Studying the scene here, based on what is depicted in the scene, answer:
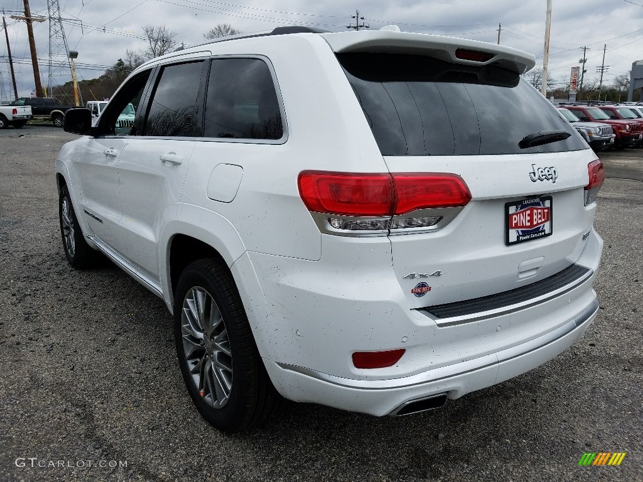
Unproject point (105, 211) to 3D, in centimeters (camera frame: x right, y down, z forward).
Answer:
(-156, -21, 390)

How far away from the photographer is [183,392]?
3020 millimetres

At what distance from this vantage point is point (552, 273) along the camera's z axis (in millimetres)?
2500

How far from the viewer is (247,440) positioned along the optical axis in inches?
101

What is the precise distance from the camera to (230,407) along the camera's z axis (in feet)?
8.09

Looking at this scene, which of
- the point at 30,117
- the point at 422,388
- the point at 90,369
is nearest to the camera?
the point at 422,388

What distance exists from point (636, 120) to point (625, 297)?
62.9 feet

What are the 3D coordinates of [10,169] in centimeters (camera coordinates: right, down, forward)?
(-780, -180, 1351)

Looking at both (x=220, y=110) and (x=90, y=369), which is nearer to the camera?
(x=220, y=110)

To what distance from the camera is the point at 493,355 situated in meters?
2.14

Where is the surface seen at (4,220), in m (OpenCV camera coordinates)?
(-4.45, -0.29, 7.54)

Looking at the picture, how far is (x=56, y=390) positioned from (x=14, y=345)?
82cm

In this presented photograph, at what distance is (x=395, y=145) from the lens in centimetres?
200

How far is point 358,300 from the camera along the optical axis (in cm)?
191

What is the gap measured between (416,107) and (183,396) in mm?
1986

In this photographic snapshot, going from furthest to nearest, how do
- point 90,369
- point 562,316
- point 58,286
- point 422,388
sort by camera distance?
point 58,286, point 90,369, point 562,316, point 422,388

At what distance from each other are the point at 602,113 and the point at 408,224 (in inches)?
858

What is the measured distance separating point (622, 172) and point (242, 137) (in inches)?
573

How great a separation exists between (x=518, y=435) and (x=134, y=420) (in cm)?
192

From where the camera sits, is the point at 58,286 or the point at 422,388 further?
the point at 58,286

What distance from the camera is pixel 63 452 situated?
8.15 feet

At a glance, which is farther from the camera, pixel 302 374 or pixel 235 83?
pixel 235 83

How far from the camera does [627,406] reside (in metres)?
2.88
